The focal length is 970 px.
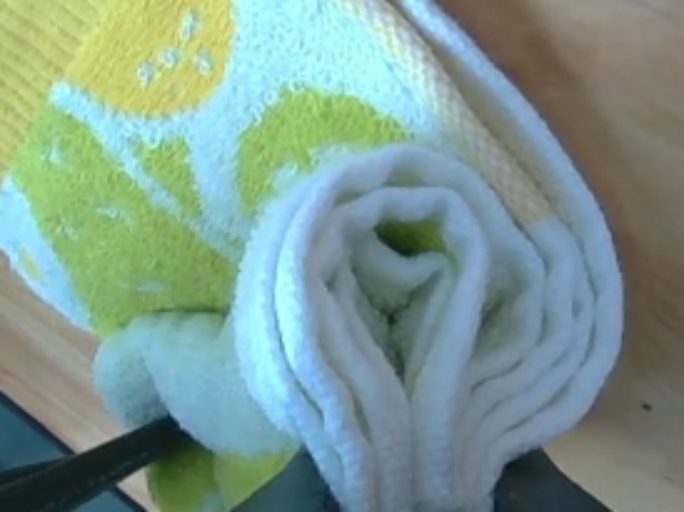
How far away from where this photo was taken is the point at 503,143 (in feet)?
0.38

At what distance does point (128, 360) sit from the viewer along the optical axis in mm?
175

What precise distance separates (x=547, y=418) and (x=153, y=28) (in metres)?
0.07

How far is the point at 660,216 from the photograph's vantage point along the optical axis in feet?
0.38

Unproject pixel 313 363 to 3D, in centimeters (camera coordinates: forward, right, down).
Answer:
(10.3, -0.3, 1.1)

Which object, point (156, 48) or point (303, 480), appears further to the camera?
point (156, 48)

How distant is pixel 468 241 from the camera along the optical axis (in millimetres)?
109

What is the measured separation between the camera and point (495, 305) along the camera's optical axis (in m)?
0.11

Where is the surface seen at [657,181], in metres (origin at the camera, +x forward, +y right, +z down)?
(0.112, 0.037, -0.009)

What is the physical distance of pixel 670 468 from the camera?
137 millimetres

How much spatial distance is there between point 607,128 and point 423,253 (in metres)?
0.03

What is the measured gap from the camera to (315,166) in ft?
0.42

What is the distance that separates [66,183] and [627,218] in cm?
9.1

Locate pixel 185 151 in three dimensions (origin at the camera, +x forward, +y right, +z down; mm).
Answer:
(140, -22, -15)

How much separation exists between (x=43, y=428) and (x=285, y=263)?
10.01 inches

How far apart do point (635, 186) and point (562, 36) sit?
0.02m

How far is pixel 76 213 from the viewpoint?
164 mm

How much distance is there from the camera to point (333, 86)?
0.12 m

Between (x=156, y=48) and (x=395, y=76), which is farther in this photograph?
(x=156, y=48)

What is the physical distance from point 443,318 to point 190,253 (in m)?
0.06
